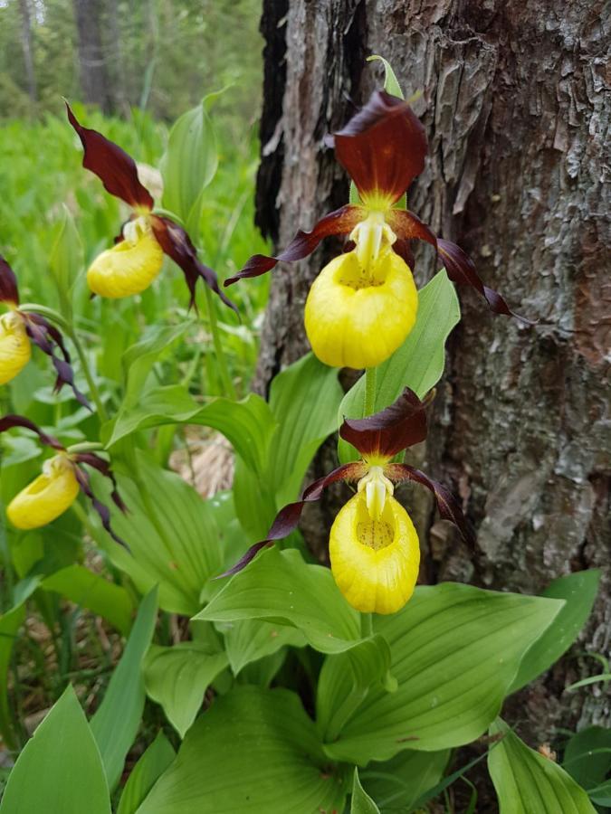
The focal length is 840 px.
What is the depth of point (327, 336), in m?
0.211
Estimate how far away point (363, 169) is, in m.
0.222
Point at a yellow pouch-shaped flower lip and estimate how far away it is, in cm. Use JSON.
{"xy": [375, 556], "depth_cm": 23.1}
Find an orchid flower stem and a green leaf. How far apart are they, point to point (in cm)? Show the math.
Orchid flower stem: at (219, 347), depth: about 33.0 cm
Green leaf: at (443, 669), depth: about 28.2 cm
Gap in the image plane: about 13.7 cm
Depth gap = 33.0 - 28.2 = 4.8 cm
Total distance = sqrt(gap in the image plane^2 + depth gap^2) = sqrt(13.7^2 + 4.8^2) = 14.5 cm
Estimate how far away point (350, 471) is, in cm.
25.3
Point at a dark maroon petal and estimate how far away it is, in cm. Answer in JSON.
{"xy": [296, 510], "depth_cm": 25.1}
